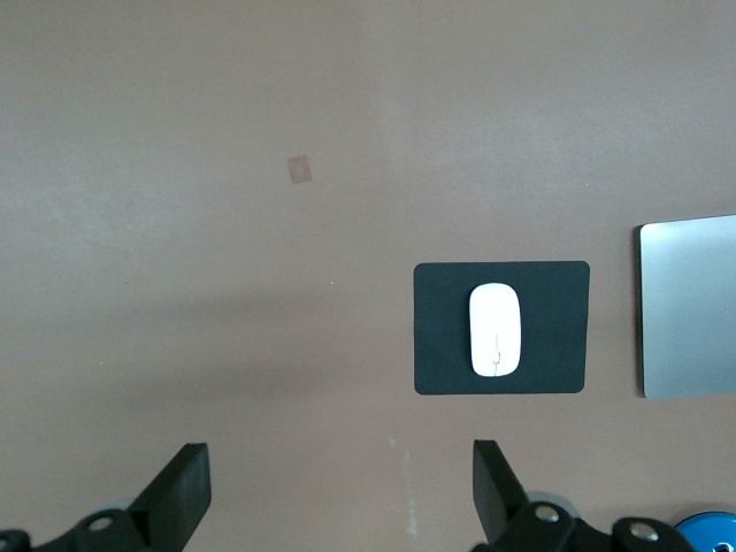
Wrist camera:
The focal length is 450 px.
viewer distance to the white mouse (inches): 20
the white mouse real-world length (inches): 4
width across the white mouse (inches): 2
